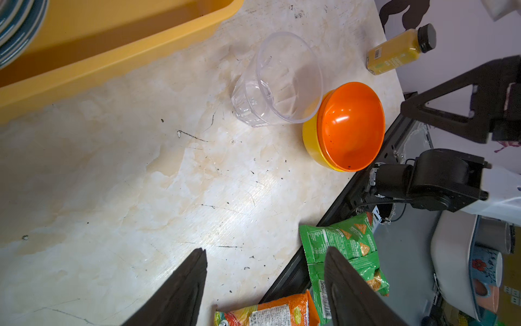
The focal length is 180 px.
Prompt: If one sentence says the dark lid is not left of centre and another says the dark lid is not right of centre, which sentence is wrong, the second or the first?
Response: the second

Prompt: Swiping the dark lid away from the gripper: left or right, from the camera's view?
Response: right

